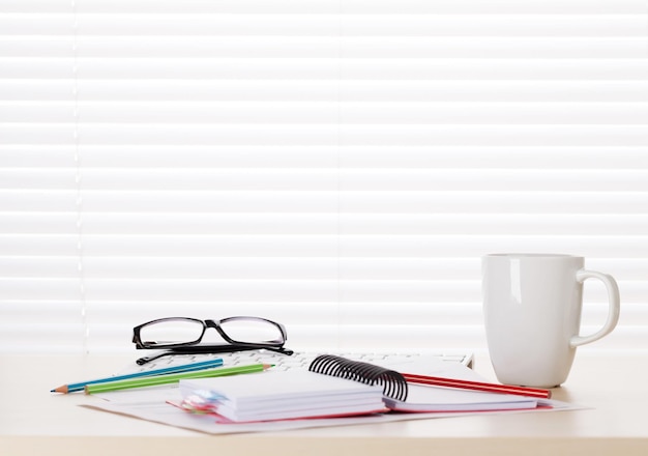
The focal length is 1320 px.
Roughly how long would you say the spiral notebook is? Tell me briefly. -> It's 0.258 m long.
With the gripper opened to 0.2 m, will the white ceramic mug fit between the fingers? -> yes
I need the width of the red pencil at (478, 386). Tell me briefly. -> roughly 0.006 m
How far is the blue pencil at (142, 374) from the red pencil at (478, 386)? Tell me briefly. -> ~0.271 m
